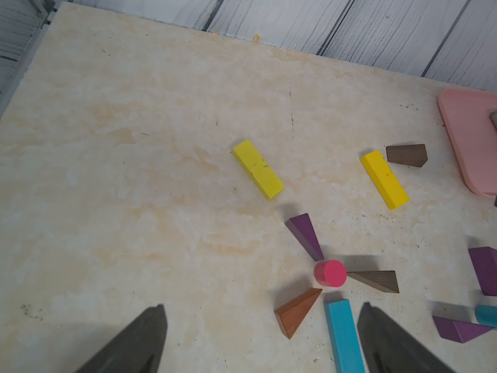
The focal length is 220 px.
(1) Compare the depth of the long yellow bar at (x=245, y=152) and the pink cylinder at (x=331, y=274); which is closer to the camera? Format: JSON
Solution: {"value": "pink cylinder"}
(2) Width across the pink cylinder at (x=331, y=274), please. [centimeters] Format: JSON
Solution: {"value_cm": 3.9}
